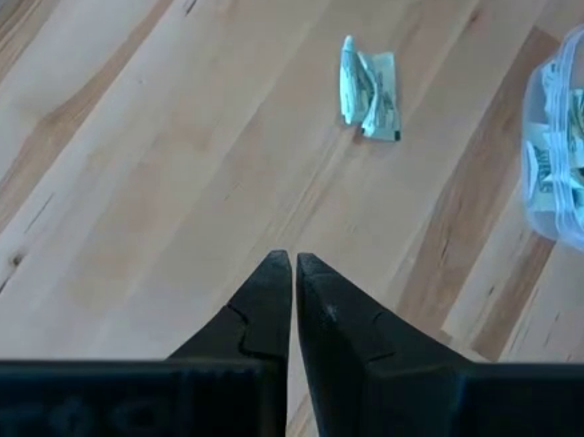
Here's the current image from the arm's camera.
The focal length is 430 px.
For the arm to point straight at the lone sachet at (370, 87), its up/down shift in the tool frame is 3 cm up.
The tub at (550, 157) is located 24 cm from the end effector's fingertips.
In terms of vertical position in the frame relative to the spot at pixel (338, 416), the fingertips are further up.
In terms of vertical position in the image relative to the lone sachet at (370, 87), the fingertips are further down.
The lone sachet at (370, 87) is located 22 cm from the end effector's fingertips.
